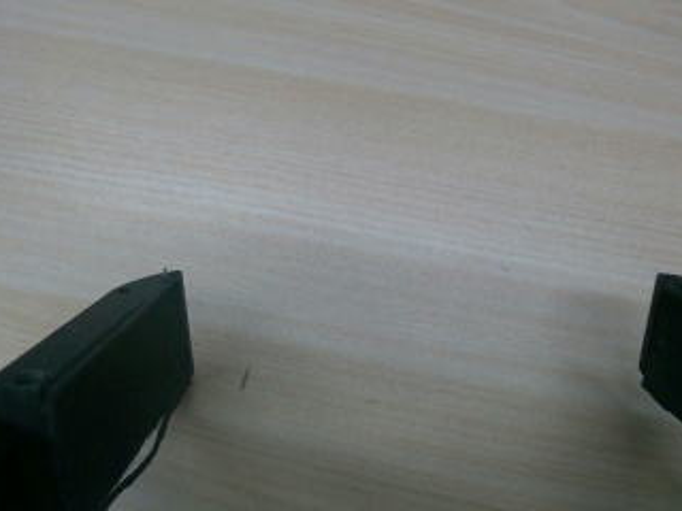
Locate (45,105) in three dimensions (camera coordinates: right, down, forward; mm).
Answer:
(-85, -44, 139)

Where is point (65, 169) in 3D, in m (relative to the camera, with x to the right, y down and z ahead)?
(-0.074, -0.023, 0.129)

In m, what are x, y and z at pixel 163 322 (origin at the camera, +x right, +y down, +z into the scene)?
(-0.027, 0.010, 0.074)

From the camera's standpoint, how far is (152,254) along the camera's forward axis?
11.7 cm

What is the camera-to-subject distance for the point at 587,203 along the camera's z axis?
0.124 metres

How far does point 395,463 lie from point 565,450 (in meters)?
0.037

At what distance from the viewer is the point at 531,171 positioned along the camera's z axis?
12.8cm

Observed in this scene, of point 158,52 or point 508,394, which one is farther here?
point 158,52

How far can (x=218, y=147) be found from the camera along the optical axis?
132mm

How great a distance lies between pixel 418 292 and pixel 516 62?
0.294 feet

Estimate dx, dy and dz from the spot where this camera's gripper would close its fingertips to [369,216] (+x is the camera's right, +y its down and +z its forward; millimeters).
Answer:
(-9, -19, 11)

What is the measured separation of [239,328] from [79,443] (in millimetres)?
54

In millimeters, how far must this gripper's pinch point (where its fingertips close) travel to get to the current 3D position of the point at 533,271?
33

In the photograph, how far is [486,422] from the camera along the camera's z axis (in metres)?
0.098

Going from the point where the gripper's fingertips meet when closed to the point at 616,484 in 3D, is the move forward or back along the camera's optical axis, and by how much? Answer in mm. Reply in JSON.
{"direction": "back", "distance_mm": 19}

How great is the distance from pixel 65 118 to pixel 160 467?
102 millimetres

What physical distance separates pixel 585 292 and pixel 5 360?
135mm

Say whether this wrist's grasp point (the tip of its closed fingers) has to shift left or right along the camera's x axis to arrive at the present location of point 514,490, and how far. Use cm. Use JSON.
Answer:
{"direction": "right", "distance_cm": 1.9}

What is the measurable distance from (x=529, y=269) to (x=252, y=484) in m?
0.081

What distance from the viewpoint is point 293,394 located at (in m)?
0.101

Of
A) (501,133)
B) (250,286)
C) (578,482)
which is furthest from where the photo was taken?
(501,133)

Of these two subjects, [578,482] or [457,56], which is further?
[457,56]

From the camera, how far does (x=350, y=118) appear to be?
0.137m

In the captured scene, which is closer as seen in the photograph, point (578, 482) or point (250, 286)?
point (578, 482)

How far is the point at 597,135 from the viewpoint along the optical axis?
5.29 inches

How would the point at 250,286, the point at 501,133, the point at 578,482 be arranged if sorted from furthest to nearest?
the point at 501,133, the point at 250,286, the point at 578,482

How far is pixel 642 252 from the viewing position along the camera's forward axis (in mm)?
117
